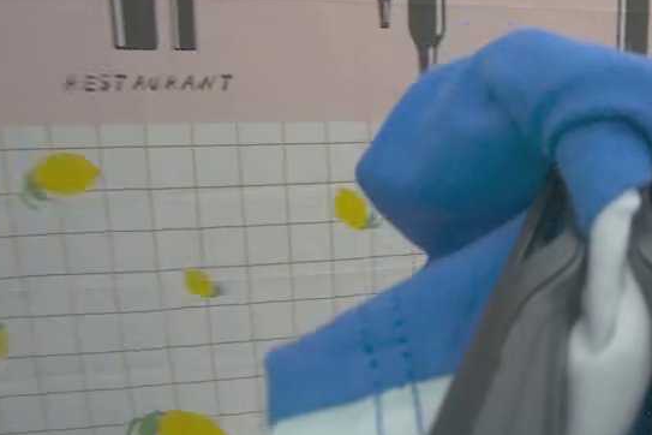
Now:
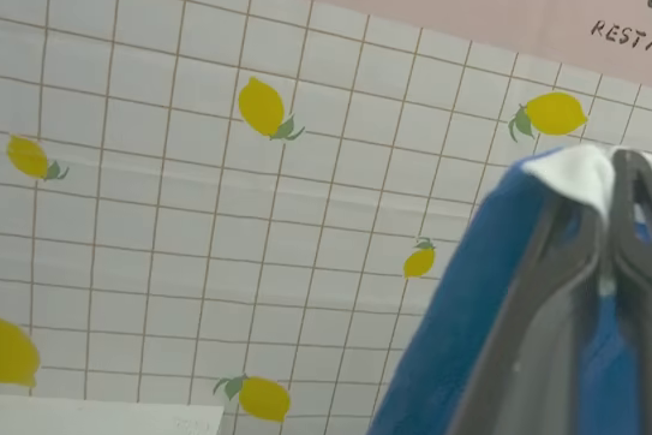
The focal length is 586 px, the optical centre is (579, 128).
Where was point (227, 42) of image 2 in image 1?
[317, 166]
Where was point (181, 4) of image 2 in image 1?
[282, 147]
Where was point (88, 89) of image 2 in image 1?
[230, 223]
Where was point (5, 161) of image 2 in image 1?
[184, 290]
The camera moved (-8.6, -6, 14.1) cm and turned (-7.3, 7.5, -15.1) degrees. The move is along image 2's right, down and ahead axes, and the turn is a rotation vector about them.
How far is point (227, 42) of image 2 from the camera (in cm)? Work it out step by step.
In image 1: (317, 166)
Lens distortion: small
Without the rotation = (317, 166) rotated by (7.3, -7.5, 15.1) degrees = (226, 6)
Disparity in y = 6 - 42 = -36 px
Pixels from centre = 6 - 128 = -122 px
Depth = (focal length · move down - pixels from centre · move ahead) / disparity = (586 · (-6) - (-122) · 14.1) / (-36) = (-3516 - (-1720.2)) / (-36) = -1795.8 / (-36) = 49.9 cm
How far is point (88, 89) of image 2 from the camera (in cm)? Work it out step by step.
In image 1: (230, 223)
Lens distortion: too large to triangulate
Depth ≈ 48.2 cm
